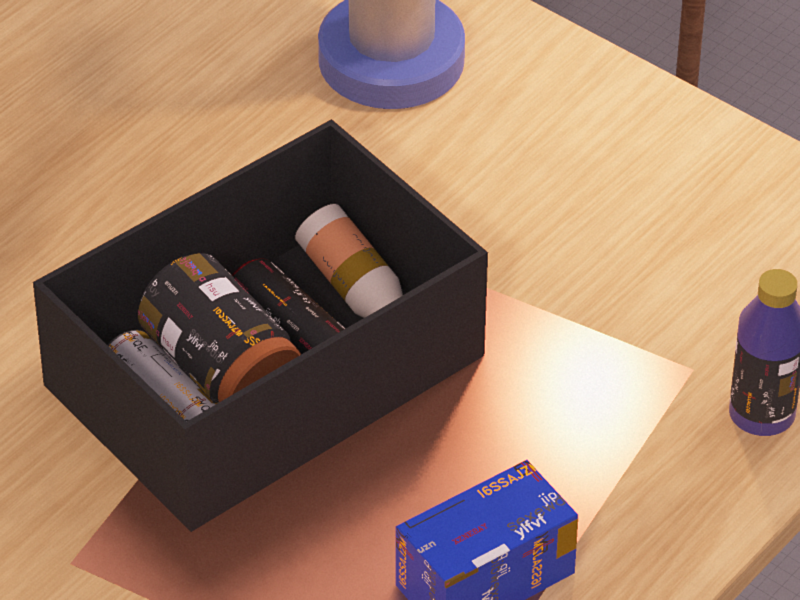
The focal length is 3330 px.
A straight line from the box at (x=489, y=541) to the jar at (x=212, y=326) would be 0.3 metres long.
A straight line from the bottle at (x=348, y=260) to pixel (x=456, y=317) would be 0.1 metres long.
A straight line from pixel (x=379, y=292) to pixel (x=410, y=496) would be 0.2 metres long.
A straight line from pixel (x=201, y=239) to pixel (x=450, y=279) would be 0.2 metres long.
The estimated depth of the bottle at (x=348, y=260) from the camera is 2.7 metres.
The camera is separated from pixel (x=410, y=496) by 2.6 metres.
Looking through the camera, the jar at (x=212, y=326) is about 2.6 metres away.
